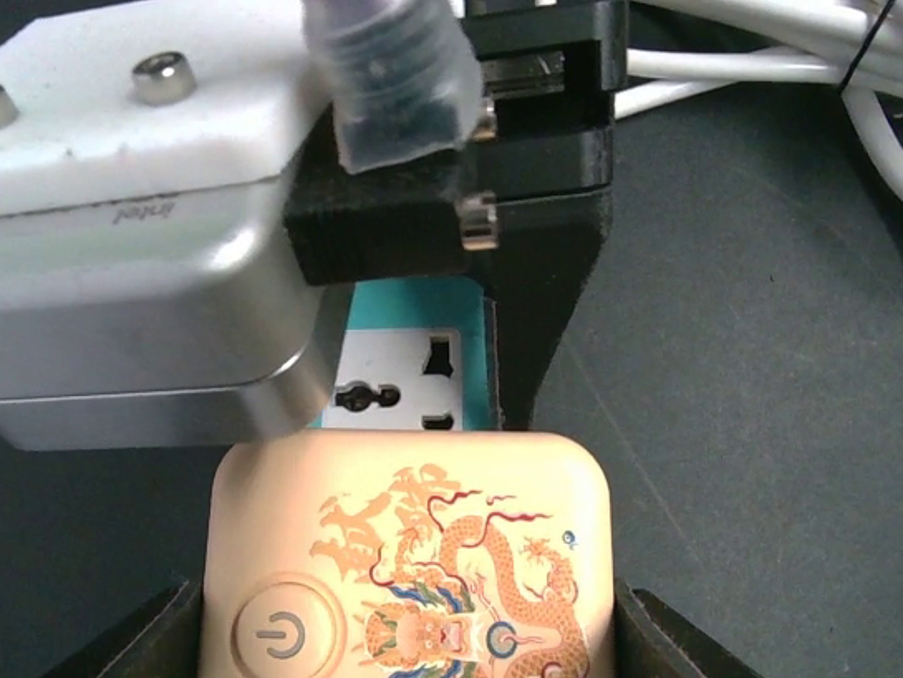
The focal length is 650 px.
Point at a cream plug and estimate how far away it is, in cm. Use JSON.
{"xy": [410, 562], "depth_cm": 8.9}
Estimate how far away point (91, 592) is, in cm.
18.7
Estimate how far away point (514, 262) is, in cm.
11.2
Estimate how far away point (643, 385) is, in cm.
18.7
